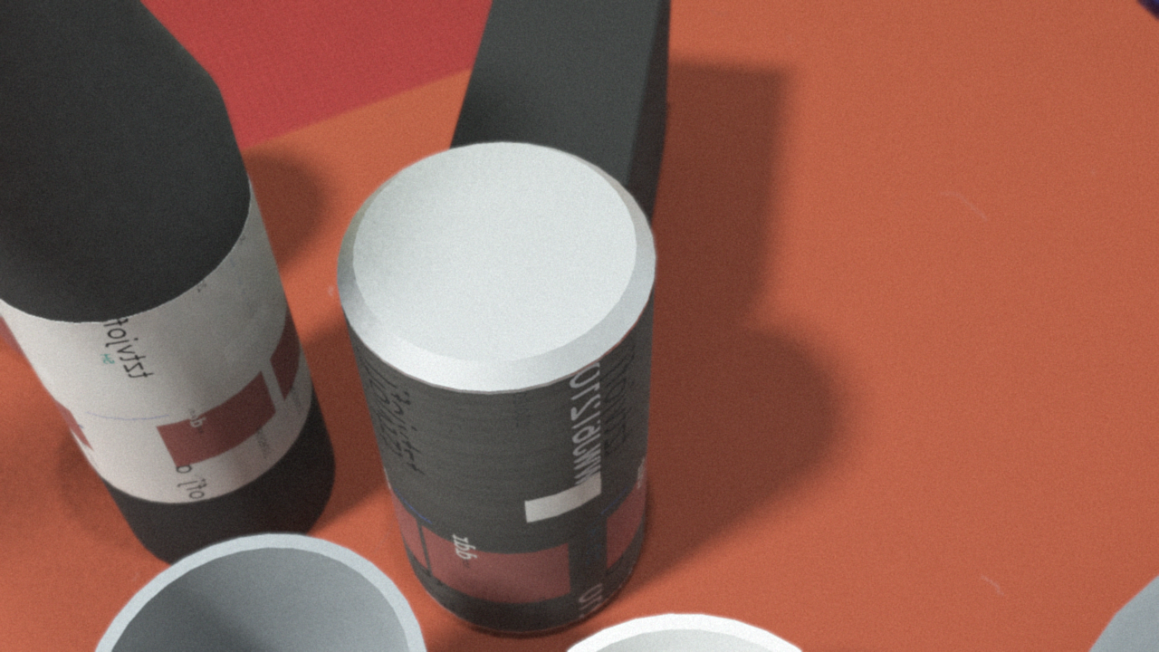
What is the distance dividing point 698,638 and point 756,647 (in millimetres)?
12

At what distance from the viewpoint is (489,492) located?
11.63 inches

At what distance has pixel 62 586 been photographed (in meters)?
0.370

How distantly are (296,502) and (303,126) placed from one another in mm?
1468

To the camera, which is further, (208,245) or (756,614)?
(756,614)

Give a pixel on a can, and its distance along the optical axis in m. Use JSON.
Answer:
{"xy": [507, 376], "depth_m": 0.263}

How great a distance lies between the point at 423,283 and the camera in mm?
274

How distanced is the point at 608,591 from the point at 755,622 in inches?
1.58

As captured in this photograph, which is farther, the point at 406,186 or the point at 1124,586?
the point at 1124,586

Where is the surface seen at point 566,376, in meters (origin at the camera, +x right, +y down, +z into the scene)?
(-0.003, 0.010, 0.266)

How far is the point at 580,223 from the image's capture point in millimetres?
283

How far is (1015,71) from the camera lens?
481mm

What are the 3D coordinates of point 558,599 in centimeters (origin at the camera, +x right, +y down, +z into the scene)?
(-0.5, 6.8, 34.2)

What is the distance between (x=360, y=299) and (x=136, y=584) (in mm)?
145

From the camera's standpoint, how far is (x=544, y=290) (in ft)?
0.894

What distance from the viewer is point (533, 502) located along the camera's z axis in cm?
30.0

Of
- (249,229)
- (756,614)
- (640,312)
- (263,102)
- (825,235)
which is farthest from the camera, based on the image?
(263,102)

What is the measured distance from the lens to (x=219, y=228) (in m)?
0.282
